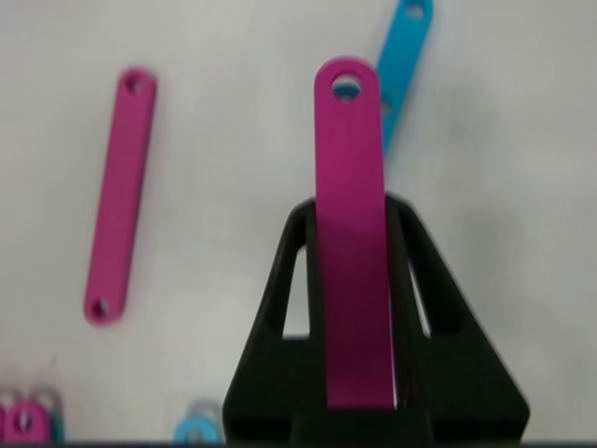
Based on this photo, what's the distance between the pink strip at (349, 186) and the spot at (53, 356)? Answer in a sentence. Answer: As the crow flies, the pink strip at (349, 186) to the spot at (53, 356) is 7.1 inches.
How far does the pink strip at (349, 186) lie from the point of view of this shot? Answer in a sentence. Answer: The distance from the camera to the pink strip at (349, 186) comes out to 4.7 inches.
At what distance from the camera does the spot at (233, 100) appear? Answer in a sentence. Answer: The distance from the camera to the spot at (233, 100) comes out to 8.2 inches.
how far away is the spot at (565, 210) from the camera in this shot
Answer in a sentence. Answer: In camera coordinates, the spot at (565, 210) has a depth of 7.1 inches.
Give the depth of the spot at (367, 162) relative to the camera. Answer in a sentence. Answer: The z-distance from the camera to the spot at (367, 162) is 4.7 inches.
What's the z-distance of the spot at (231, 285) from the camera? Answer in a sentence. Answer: In camera coordinates, the spot at (231, 285) has a depth of 7.8 inches.
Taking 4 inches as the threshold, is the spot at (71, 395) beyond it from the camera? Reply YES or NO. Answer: YES
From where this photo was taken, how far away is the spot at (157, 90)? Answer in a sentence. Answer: The spot at (157, 90) is at a depth of 8.4 inches.
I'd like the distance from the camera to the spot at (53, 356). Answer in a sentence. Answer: The spot at (53, 356) lies at roughly 8.1 inches from the camera.
